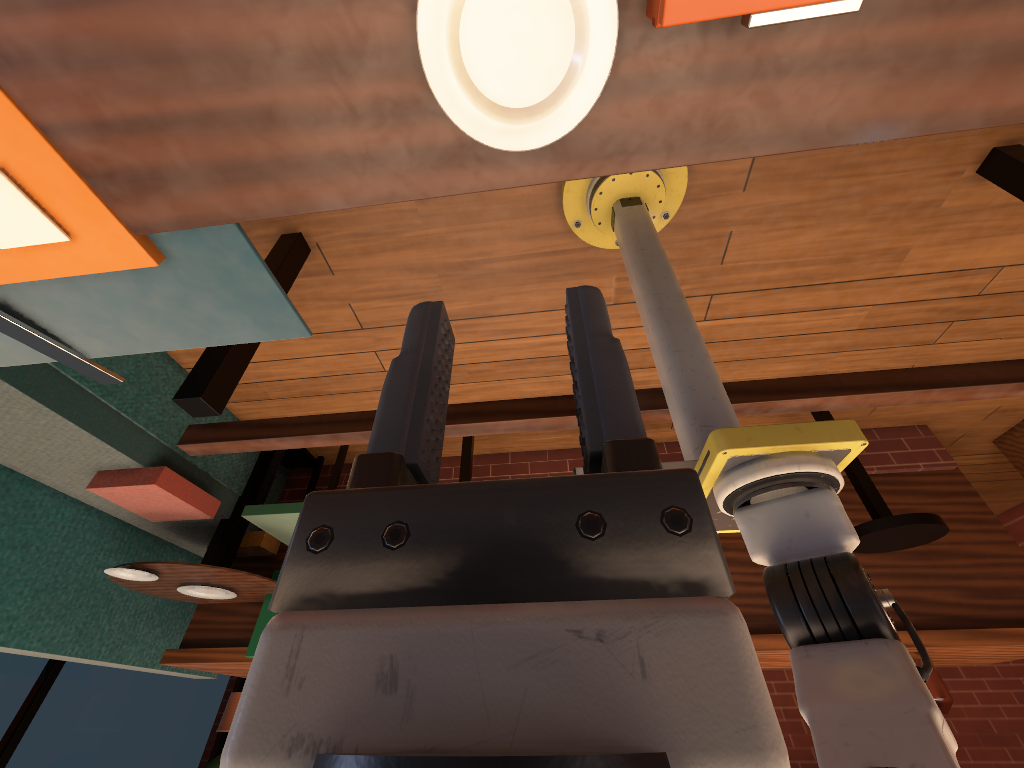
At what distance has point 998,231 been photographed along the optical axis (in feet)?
4.478

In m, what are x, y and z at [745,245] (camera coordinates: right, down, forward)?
(0.790, -0.468, 1.401)

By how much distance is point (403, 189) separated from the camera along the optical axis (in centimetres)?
46.5

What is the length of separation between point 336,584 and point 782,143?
0.555 meters

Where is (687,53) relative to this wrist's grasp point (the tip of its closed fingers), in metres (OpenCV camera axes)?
(0.159, -0.276, 0.244)

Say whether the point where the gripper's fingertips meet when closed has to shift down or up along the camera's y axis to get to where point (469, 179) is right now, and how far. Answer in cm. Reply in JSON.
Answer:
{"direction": "up", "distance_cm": 20.4}

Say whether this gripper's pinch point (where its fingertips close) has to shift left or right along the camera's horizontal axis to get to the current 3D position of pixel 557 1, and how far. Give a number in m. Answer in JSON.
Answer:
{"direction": "right", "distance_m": 0.039}

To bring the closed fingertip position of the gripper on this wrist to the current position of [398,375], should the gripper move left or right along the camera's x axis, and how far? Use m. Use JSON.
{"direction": "left", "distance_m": 0.027}

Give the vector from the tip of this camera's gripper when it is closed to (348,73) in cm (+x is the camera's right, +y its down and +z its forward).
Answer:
(-15.0, -26.6, 25.5)

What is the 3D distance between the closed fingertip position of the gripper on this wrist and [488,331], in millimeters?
1584

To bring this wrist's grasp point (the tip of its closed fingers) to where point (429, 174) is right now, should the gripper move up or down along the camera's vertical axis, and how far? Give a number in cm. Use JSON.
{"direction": "up", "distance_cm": 20.7}

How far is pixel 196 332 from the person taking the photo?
0.649m

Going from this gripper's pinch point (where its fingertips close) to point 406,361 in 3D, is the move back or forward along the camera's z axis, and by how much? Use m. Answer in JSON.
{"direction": "back", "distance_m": 0.021}

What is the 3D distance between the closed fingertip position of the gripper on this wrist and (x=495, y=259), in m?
1.375

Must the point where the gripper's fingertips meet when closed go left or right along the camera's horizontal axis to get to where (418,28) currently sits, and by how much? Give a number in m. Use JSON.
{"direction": "left", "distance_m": 0.076}

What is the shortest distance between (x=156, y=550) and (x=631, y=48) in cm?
299.7

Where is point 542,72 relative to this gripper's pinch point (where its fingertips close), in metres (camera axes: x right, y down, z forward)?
(0.029, -0.263, 0.250)

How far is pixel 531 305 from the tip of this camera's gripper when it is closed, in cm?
149.5

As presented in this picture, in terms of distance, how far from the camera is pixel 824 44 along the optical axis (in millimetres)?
368

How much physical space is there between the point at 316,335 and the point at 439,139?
1481 mm
